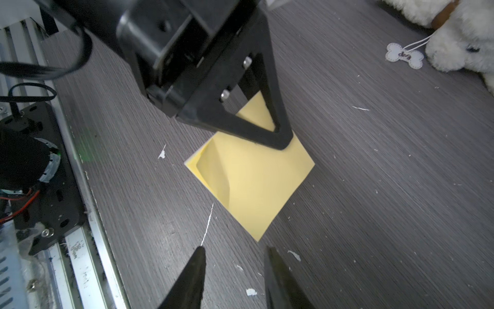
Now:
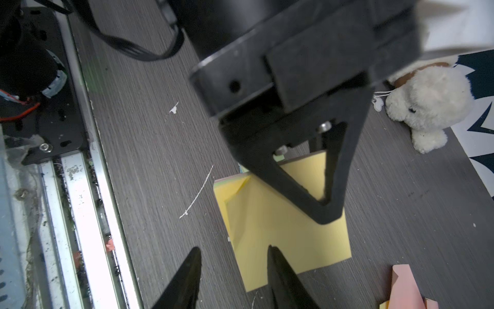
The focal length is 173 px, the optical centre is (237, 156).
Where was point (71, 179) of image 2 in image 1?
[75, 257]
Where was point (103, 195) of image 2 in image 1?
[105, 267]
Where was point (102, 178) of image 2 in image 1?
[102, 249]
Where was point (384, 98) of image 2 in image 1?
[421, 49]
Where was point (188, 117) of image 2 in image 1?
[177, 157]
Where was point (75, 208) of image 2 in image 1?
[81, 288]
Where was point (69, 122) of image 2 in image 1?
[66, 200]
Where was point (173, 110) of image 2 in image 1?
[161, 155]
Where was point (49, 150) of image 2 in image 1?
[50, 234]
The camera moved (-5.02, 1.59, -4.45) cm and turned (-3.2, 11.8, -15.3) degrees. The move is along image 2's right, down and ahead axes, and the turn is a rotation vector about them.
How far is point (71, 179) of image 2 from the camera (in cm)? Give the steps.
Same point in image 1: (75, 257)
Lens distortion: small, but non-square pixels can throw off triangulation
Estimated depth ~ 20.4 cm
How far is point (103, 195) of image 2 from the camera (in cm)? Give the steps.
Same point in image 1: (105, 267)
Lens distortion: small, but non-square pixels can throw off triangulation
Estimated depth ~ 20.8 cm
